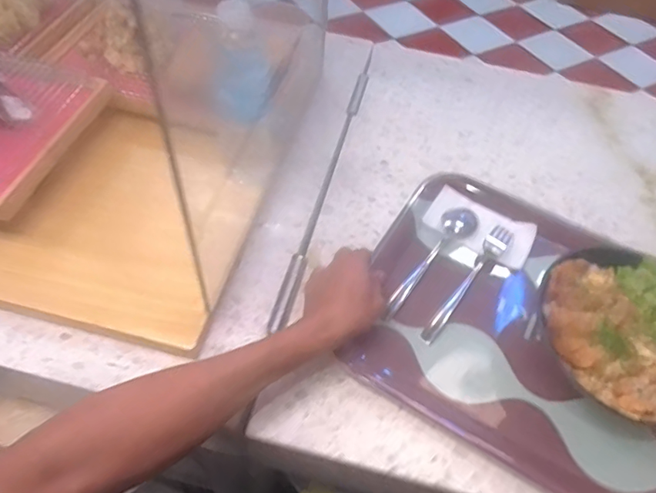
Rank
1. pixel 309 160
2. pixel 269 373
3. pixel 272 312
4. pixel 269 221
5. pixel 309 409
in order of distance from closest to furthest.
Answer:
1. pixel 269 373
2. pixel 309 409
3. pixel 272 312
4. pixel 269 221
5. pixel 309 160

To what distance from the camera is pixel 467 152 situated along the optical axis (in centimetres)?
75.0

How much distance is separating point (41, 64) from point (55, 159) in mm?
183

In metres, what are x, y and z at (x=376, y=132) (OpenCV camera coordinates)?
(0.073, -0.172, 0.760)

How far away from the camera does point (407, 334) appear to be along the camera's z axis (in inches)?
21.51

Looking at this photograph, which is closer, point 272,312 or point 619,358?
point 619,358

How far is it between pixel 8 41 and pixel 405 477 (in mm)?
799

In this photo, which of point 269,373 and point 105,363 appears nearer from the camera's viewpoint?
point 269,373

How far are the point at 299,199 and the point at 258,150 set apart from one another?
0.099 m

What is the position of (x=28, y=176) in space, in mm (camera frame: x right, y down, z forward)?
(-332, -78, 555)

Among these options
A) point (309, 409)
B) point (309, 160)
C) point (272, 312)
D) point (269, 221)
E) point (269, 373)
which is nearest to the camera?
point (269, 373)

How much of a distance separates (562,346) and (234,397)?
1.001 ft

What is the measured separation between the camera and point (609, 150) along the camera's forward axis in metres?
0.774

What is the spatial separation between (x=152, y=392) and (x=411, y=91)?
0.645 meters

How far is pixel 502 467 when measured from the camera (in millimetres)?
480

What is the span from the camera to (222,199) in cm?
63.7

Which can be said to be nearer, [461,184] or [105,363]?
[105,363]

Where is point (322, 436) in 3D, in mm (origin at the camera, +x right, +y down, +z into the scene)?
(-5, 181, 479)

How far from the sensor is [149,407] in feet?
1.268

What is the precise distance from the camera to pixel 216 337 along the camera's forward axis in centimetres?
53.5

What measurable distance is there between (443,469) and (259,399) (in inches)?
7.35

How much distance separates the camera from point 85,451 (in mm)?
352

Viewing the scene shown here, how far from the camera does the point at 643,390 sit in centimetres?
43.6
